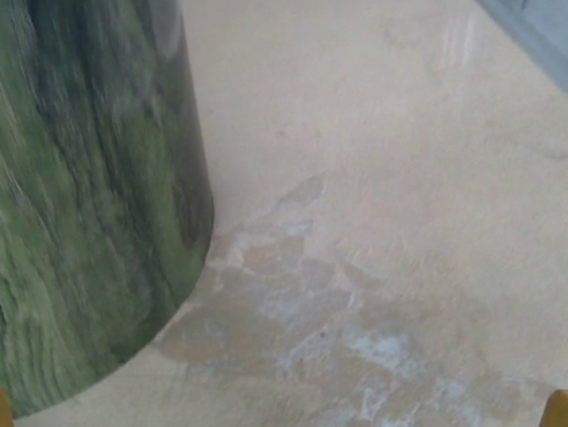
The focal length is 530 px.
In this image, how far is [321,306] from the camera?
0.224 metres

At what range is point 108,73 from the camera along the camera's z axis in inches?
5.38

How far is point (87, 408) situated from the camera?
0.661 ft

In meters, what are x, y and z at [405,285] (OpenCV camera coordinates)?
(0.052, 0.031, 0.228)

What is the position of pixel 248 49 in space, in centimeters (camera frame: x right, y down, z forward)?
(-2.3, -10.9, 35.3)

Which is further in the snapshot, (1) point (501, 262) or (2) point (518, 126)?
(2) point (518, 126)

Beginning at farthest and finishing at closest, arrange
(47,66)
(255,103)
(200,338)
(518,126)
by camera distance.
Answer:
(255,103)
(518,126)
(200,338)
(47,66)

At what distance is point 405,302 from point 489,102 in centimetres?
14.3

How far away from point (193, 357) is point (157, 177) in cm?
7.9

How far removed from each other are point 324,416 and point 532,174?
15.9cm

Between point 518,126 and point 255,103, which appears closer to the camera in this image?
point 518,126

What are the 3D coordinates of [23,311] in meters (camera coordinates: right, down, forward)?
(-0.078, 0.029, 0.157)

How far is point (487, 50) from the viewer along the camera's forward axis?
0.334 metres

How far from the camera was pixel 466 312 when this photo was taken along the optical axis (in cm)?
21.8

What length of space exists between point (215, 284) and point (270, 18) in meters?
0.222

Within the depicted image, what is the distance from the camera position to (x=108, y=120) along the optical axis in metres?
0.143

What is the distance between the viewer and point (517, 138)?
28.1 cm

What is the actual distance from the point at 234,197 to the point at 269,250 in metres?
0.038

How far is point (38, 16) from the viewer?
0.111m

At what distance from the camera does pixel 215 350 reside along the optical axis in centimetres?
21.4

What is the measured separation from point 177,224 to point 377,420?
0.338ft

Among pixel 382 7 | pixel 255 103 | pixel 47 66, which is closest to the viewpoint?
pixel 47 66

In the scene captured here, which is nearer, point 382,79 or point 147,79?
point 147,79
